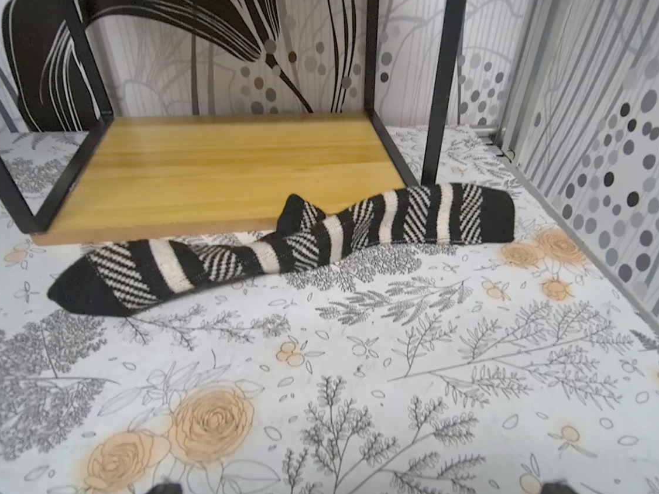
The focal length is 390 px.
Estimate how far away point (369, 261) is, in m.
0.290
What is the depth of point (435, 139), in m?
0.289
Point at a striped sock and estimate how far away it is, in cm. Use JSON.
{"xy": [126, 277], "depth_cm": 22.8}
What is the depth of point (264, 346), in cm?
22.9
